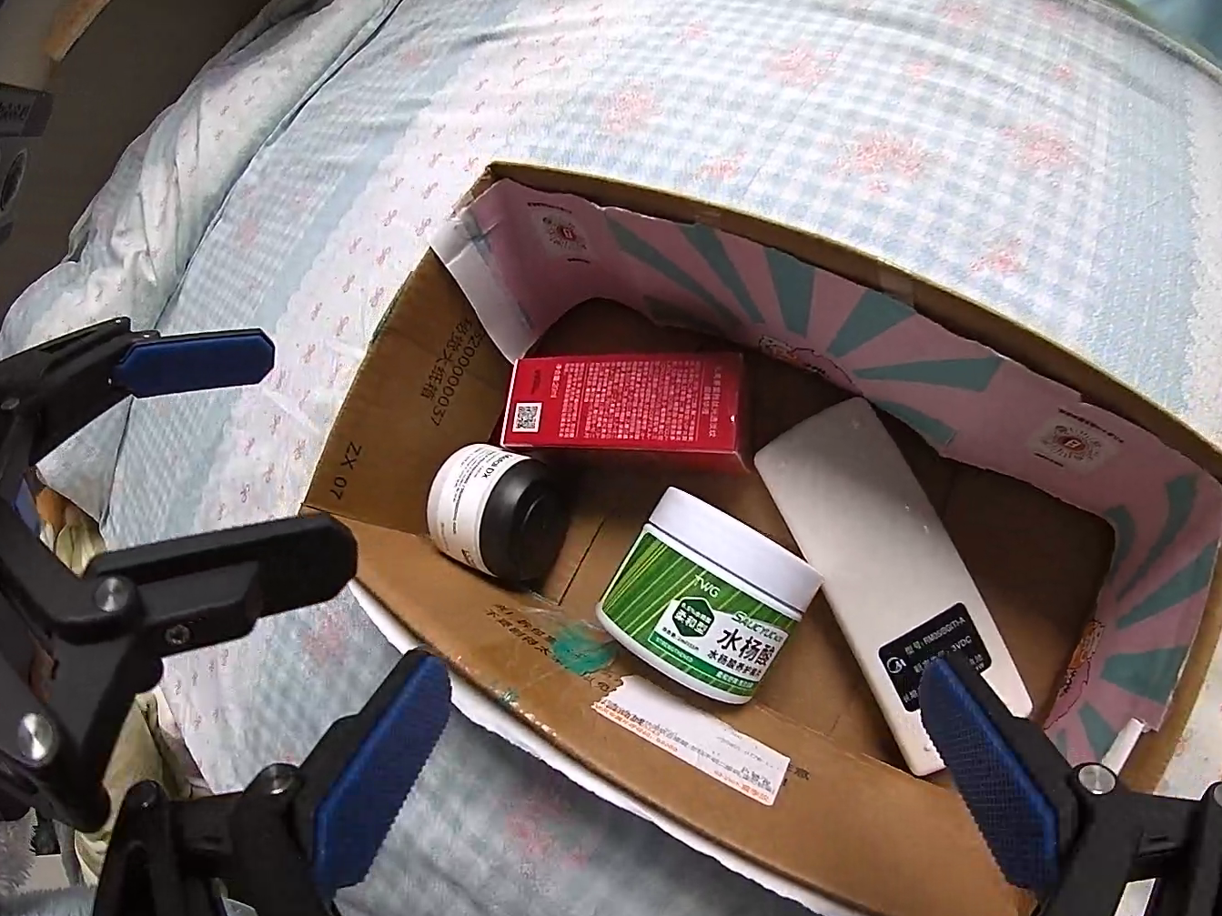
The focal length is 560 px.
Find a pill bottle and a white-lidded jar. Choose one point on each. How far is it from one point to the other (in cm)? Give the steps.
Pill bottle: pixel (495, 504), depth ≈ 21.0 cm
White-lidded jar: pixel (707, 598), depth ≈ 17.4 cm
Offset in the image plane ≈ 8.6 cm
Depth offset = 21.0 - 17.4 = 3.6 cm
Total distance = √(offset in the image plane² + depth offset²) = √(8.6² + 3.6²) = 9.3 cm
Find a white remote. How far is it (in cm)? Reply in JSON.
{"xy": [904, 598], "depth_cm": 19.5}
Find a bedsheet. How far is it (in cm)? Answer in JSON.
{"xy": [954, 114], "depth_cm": 24.2}
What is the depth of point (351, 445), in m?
0.198
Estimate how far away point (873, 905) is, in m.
0.110
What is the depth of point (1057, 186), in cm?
21.9
